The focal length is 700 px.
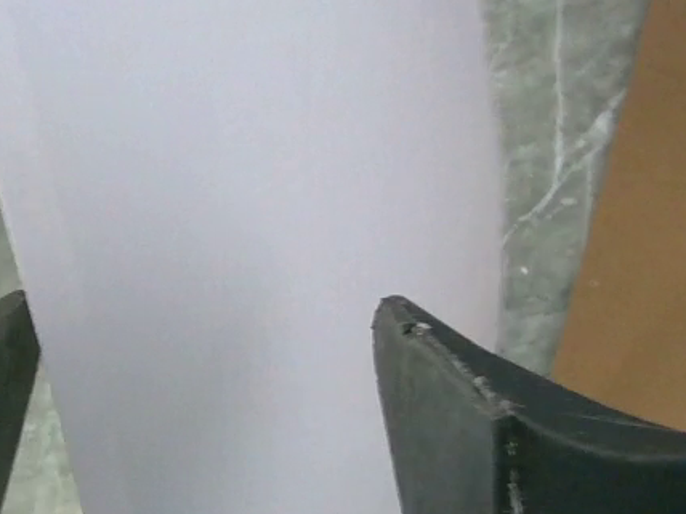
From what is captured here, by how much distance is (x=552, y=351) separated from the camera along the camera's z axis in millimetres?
487

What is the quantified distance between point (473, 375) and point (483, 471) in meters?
0.014

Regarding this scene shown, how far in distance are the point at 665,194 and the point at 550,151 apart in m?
0.075

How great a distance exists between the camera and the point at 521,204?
50.4cm

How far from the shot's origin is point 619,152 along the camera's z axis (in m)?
0.486

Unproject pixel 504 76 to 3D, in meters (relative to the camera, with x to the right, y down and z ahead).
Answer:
(0.113, -0.131, 0.518)

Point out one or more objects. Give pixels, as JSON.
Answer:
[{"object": "white sheet", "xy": [231, 114]}]

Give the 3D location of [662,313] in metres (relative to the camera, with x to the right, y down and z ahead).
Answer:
(0.195, 0.034, 0.467)

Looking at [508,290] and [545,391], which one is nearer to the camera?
[545,391]

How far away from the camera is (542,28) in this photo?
1.679 feet

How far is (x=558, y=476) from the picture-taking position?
0.230 feet

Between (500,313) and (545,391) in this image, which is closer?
(545,391)

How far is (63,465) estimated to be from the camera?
2.013ft

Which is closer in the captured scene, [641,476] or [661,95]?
[641,476]

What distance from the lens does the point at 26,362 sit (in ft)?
0.434

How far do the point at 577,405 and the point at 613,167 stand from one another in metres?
0.428

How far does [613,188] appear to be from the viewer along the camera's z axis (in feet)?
1.592
